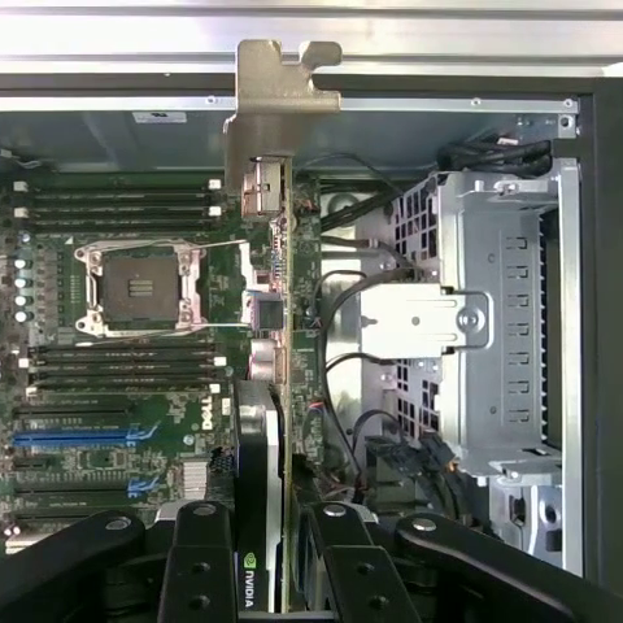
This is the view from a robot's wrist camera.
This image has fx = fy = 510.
- Dragging the motherboard at pixel (94,310) to the right in the image: away from the centre or toward the centre?
- Toward the centre
- If this photo were cut into a left photo and a right photo, which one, left or right, would the cpu socket mostly be missing from?
- Right
